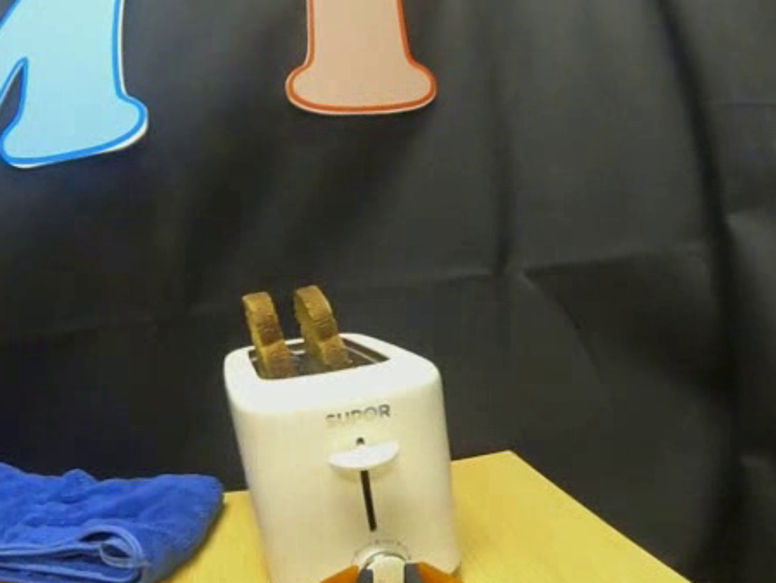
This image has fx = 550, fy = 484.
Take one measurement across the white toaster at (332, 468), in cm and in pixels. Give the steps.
Real size ≈ 11.6 cm
Edges: (248, 480), (450, 453)
Size in pixels = sqrt((450 - 248)^2 + (480 - 453)^2) = 204 px
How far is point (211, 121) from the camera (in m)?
0.459
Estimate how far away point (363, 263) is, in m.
0.524
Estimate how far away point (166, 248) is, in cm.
46.1
